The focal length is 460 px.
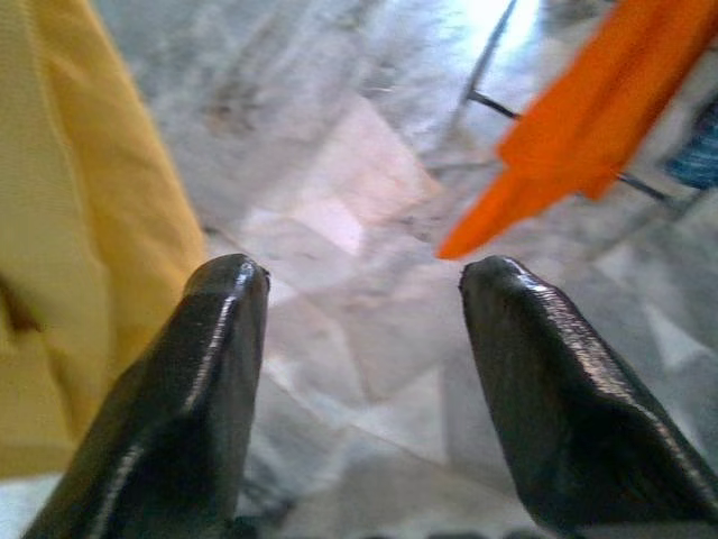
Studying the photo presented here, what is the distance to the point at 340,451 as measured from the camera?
749 mm

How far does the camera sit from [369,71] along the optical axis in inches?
44.20

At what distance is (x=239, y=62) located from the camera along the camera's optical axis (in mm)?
1089

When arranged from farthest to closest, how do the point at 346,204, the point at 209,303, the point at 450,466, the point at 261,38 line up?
the point at 261,38 → the point at 346,204 → the point at 450,466 → the point at 209,303

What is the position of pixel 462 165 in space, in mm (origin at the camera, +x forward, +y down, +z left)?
(1015, -222, -231)

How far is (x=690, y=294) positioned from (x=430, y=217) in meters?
0.56

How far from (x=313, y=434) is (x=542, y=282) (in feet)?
2.42

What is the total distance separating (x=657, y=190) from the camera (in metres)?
1.03

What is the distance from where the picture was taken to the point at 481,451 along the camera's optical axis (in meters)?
0.79

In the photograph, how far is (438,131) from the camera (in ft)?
3.45

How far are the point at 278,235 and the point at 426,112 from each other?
0.48 meters

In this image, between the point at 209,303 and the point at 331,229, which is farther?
the point at 331,229

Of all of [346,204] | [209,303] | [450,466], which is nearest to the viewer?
[209,303]

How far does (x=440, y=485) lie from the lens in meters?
0.76

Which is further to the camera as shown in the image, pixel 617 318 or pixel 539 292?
pixel 617 318

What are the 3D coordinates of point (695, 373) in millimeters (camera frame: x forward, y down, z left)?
(865, 210, -645)

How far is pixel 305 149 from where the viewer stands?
38.92 inches

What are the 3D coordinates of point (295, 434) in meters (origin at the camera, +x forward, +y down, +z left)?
(0.750, 0.282, 0.107)

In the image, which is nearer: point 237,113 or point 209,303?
point 209,303

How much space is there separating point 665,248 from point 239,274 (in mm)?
1113

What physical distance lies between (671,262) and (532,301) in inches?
42.58

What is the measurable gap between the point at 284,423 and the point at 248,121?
0.65 meters

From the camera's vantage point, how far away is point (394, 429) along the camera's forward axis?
0.78 meters
